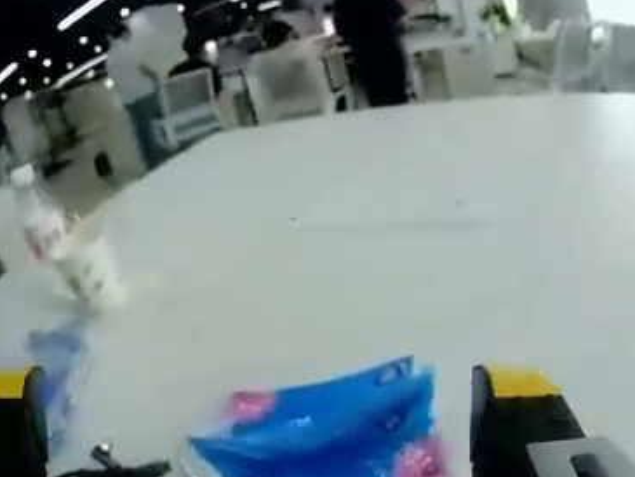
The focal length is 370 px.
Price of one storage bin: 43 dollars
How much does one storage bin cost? One storage bin costs 43 dollars.
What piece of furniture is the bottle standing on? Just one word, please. Table
Which one is more in the foreground, the point at (327, 453) or the point at (148, 86)? Reply in plain English. Should be the point at (327, 453).
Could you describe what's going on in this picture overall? A gripper with black and yellow jaws is held over a pale tabletop, with a shiny blue and pink packet between the jaws. A bottle and a whitish cup stand off to the left. Behind the table is a blurry indoor space with chairs, people and ceiling lights.
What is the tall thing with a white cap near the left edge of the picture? A plastic bottle
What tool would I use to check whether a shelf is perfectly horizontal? A spirit level
